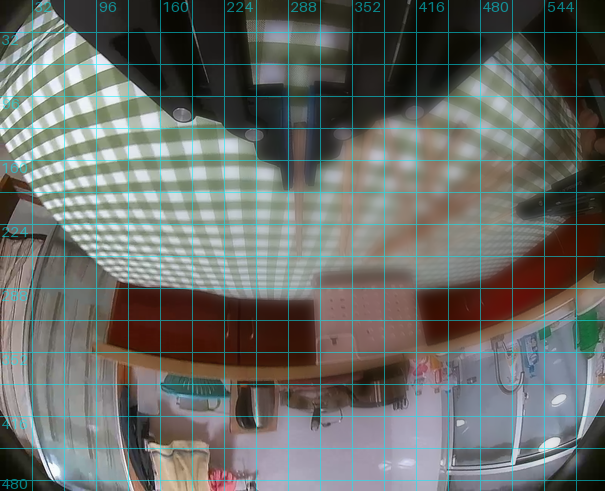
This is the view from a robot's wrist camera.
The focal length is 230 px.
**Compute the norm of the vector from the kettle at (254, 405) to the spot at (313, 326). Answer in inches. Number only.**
15.2

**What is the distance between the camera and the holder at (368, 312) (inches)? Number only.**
13.3

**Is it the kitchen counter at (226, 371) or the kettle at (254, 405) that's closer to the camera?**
kitchen counter

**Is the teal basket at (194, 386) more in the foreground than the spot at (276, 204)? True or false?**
false

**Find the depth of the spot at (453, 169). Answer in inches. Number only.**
7.1

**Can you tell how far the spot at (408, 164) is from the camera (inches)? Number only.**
7.0

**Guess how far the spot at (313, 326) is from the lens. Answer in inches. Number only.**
28.7

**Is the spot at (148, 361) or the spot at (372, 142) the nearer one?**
spot at (372, 142)

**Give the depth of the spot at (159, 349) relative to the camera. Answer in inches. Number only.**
18.2

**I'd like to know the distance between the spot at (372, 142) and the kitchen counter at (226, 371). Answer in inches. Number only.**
23.9

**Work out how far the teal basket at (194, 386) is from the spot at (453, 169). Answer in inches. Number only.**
37.7

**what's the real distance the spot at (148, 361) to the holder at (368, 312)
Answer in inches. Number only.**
20.6

